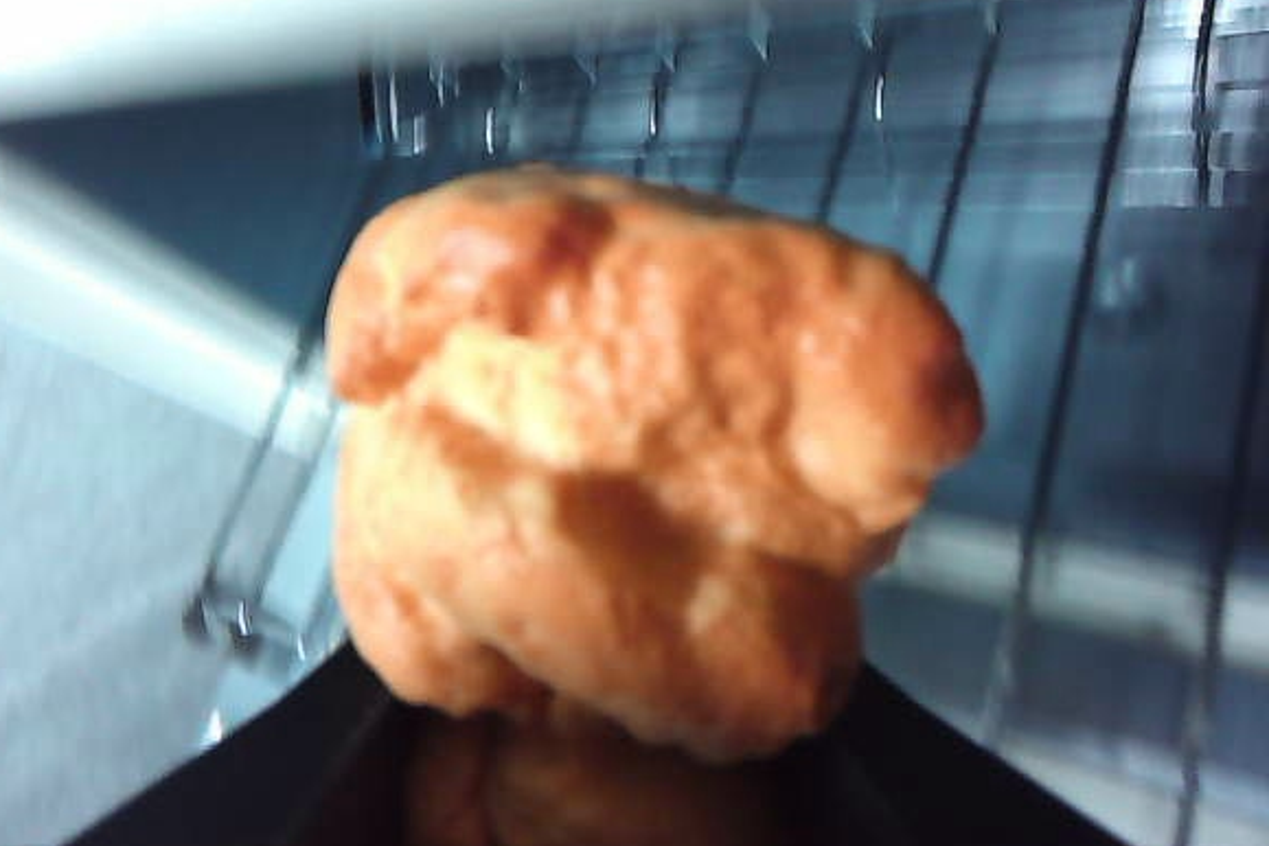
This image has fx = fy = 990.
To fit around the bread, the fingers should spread 4.6cm.
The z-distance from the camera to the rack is 20.4cm.
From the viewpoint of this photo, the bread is 7.0cm away.
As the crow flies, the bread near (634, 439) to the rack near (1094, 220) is 17.1cm.
